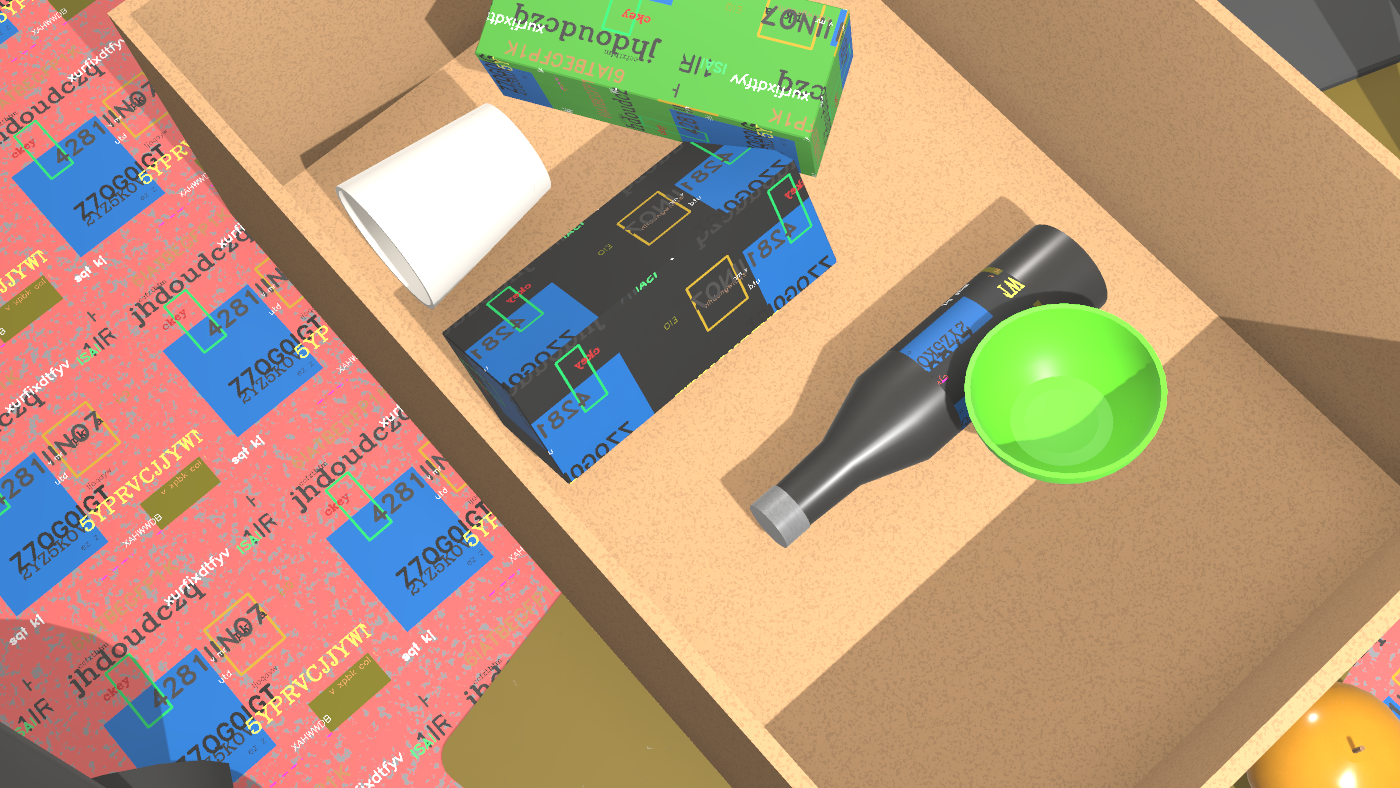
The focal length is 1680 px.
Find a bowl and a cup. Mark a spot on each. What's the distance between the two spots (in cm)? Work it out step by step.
Bowl: at (1065, 393), depth ≈ 91.3 cm
Cup: at (446, 200), depth ≈ 91.9 cm
Gap in the image plane ≈ 35.4 cm
Depth gap = 91.9 - 91.3 = 0.6 cm
Distance = √(gap in the image plane² + depth gap²) = √(35.4² + 0.6²) = 35.4 cm
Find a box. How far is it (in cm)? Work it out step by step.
Position in the image: (680, 67)
Opposite edges: (491, 4), (840, 95)
Apparent span = √((840 - 491)² + (95 - 4)²) = 361 px
Physical span ≈ 19.4 cm
Distance from the camera = focal length × physical span / apparent span = 1680 × 19.4 / 361 = 90.3 cm
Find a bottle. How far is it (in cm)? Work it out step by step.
Position in the image: (925, 381)
Opposite edges: (765, 529), (1085, 251)
Apparent span = √((1085 - 765)² + (529 - 251)²) = 424 px
Physical span ≈ 23.6 cm
Distance from the camera = focal length × physical span / apparent span = 1680 × 23.6 / 424 = 93.5 cm
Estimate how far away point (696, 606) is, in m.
0.92
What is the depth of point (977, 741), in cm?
89.7
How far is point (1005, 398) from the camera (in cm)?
91.2
